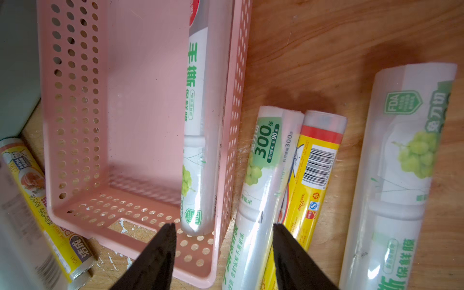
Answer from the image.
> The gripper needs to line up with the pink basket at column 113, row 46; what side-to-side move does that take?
7.4 inches left
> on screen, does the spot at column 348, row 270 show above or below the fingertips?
below
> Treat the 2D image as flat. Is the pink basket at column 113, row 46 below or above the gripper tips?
above
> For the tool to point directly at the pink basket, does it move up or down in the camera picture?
up
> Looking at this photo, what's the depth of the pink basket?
10.4 inches
